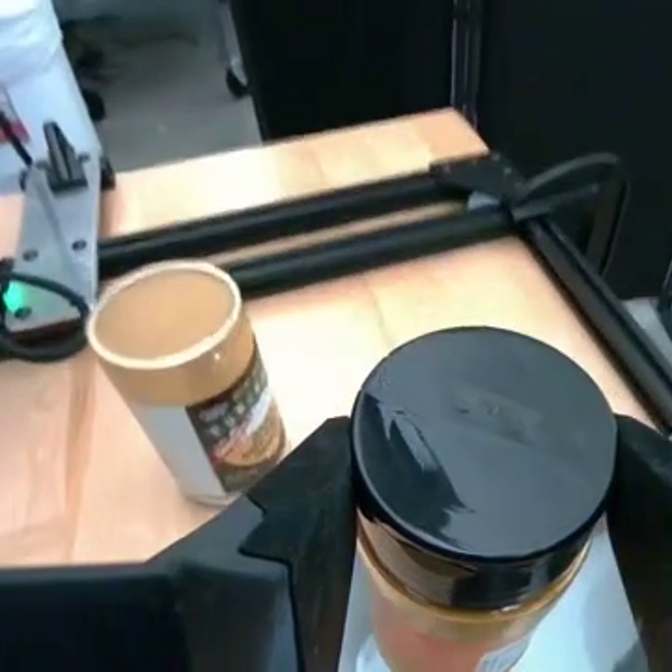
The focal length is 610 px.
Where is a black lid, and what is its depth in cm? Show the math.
Position in the image: (484, 419)
Endpoints: (483, 327), (483, 607)
Size in the image = 607 − 327 = 280 px
Real size ≈ 4.7 cm
Distance from the camera = focal length × real size / size in the image = 610 × 4.7 / 280 = 10.2 cm
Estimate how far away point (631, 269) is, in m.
1.47
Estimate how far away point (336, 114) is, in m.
1.26
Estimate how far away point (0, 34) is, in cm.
147.2
